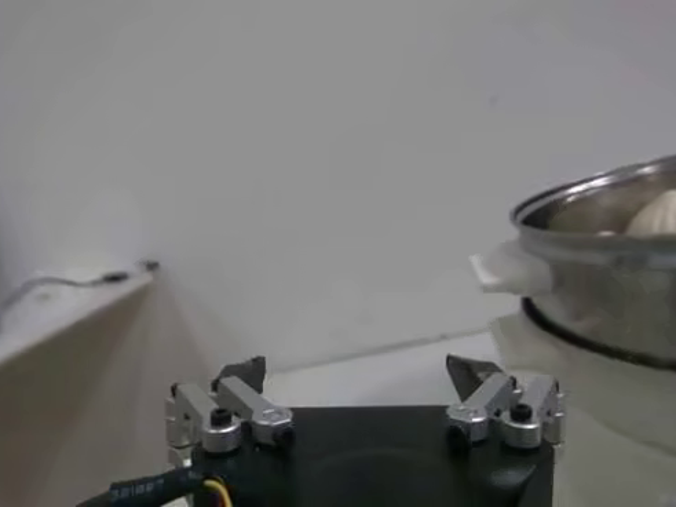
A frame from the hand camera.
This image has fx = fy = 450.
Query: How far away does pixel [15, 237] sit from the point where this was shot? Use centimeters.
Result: 72.9
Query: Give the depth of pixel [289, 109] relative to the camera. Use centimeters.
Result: 65.1
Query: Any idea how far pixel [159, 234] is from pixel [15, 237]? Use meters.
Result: 0.248
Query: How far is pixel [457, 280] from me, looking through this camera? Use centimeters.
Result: 67.8
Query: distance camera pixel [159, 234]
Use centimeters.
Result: 70.6
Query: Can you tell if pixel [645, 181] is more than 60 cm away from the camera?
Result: No.
